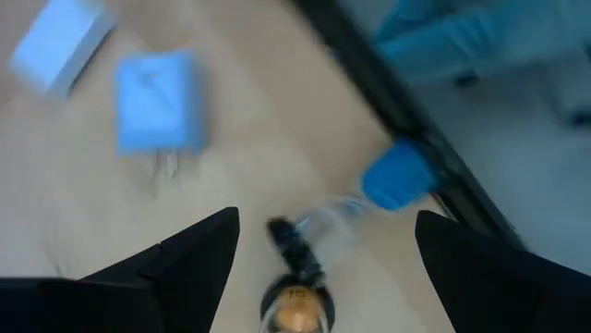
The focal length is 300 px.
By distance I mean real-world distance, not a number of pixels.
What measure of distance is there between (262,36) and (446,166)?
0.481 feet

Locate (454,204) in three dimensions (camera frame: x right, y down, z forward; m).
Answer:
(0.098, 0.022, 0.185)

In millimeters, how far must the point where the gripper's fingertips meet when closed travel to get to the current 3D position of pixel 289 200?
87

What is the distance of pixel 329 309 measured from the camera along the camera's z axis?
187mm

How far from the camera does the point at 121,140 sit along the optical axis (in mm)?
176

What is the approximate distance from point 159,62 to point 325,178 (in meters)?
0.124

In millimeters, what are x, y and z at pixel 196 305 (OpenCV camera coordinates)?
(-26, 34, 75)

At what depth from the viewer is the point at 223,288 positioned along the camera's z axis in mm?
94

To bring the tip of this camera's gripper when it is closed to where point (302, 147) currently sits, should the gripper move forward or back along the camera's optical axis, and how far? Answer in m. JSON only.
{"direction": "forward", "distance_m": 0.087}

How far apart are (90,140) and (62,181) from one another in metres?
0.035

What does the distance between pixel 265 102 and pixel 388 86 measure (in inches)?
3.17

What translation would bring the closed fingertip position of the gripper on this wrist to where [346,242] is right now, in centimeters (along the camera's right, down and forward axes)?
(2.1, 2.8, 8.2)

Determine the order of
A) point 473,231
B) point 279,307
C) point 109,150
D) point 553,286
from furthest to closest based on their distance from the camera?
1. point 109,150
2. point 279,307
3. point 473,231
4. point 553,286

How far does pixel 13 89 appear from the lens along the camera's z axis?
0.213 meters

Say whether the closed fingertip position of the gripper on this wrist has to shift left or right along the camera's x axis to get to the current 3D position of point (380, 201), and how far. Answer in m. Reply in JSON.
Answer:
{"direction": "right", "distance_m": 0.038}

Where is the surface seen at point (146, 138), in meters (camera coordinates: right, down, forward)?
(-0.089, -0.018, 0.174)

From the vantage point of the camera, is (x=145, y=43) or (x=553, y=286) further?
(x=145, y=43)

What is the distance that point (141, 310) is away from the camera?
5.4 cm

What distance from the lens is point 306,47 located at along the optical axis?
7.84 inches

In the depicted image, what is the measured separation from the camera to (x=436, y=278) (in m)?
0.093

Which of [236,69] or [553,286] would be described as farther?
[236,69]

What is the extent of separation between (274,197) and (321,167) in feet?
0.119

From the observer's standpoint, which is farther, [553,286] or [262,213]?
[262,213]

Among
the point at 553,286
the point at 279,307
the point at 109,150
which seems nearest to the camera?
the point at 553,286

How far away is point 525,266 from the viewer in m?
0.065

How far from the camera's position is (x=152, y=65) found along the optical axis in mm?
178

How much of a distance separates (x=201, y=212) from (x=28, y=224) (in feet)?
0.415
